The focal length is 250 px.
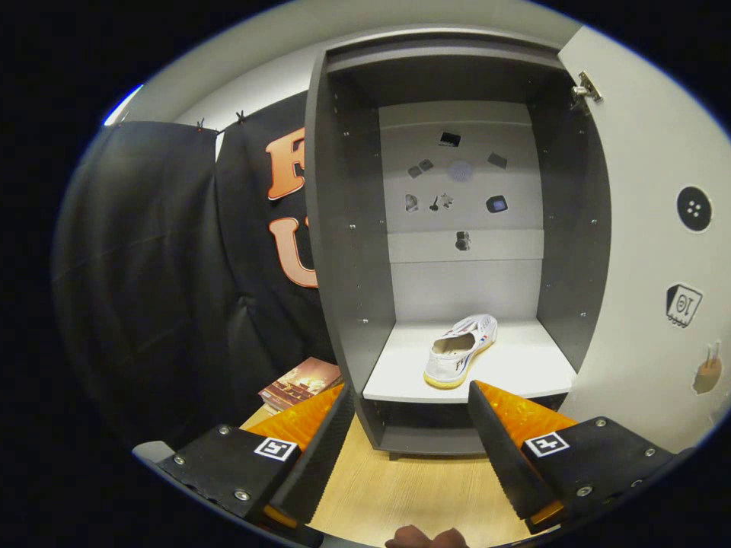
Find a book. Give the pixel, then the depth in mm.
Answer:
(298, 383), 594 mm

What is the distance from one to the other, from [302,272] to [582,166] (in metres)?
0.755

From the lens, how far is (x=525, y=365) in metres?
0.304

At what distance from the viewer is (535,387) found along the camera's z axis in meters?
0.252

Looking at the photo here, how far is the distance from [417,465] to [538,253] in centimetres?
58.6

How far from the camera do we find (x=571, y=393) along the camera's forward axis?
21.5 centimetres

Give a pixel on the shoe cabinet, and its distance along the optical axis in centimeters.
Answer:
[344, 251], 32.2 centimeters

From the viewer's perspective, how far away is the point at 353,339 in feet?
1.073

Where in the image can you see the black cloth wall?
[146,266]

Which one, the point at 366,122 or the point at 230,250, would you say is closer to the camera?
the point at 366,122

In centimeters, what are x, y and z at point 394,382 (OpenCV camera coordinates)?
(3.6, 18.3, 33.3)

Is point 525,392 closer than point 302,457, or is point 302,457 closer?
point 302,457

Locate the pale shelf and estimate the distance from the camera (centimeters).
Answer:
[527,369], 29.3 centimeters

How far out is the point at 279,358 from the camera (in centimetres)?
90.7

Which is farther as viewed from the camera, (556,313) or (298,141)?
(298,141)

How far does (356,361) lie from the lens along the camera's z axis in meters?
0.327

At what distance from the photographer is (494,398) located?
0.342 feet

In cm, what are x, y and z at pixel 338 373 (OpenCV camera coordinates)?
(-8.4, 30.7, 63.1)

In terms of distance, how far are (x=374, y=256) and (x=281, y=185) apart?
52.0 centimetres

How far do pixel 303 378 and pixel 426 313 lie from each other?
39.4cm

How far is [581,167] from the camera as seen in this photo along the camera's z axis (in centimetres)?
21.5
